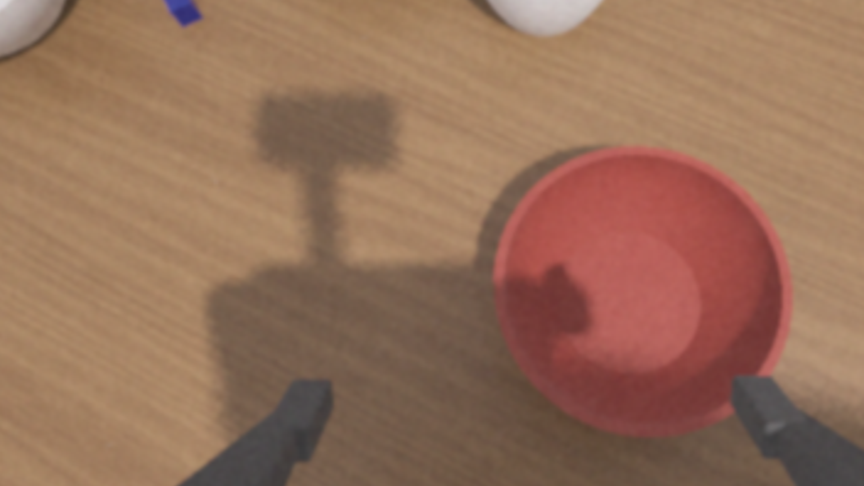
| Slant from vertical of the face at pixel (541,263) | 40° |
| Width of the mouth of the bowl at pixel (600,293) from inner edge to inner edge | 0.101m |
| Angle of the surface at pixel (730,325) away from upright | 39° |
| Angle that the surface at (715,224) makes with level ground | 58° |
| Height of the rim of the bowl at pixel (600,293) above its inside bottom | 0.036m |
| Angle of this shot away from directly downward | 17° |
